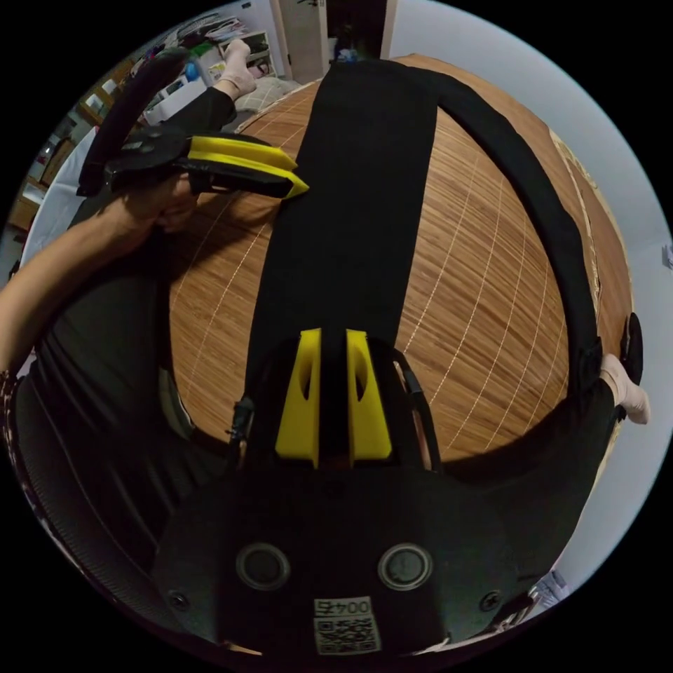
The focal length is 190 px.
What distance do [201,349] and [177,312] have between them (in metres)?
0.072

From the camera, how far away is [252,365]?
0.215 meters

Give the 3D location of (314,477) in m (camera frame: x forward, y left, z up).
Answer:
(0.049, 0.007, -0.039)

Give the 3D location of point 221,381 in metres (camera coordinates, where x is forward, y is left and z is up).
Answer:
(0.219, 0.148, -0.051)

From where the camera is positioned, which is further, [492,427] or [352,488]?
[492,427]

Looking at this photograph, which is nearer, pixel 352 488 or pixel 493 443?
pixel 352 488

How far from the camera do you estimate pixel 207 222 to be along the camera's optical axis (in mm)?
218

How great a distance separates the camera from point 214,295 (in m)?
0.218

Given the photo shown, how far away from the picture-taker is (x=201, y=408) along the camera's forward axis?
8.70 inches

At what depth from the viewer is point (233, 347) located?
219 millimetres

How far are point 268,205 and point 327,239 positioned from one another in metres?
0.104

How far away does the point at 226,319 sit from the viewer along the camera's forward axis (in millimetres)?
218

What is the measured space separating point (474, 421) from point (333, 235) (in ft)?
0.973

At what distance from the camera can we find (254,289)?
21.8 centimetres

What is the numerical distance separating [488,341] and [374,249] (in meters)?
0.185

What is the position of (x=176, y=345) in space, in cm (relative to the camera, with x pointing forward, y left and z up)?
(22.0, 22.7, -0.5)

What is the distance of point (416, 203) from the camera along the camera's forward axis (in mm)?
207

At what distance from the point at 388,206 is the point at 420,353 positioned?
18.4 cm

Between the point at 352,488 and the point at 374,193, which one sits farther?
the point at 374,193

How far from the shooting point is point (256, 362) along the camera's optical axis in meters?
0.215

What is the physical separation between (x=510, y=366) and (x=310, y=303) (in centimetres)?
28.1
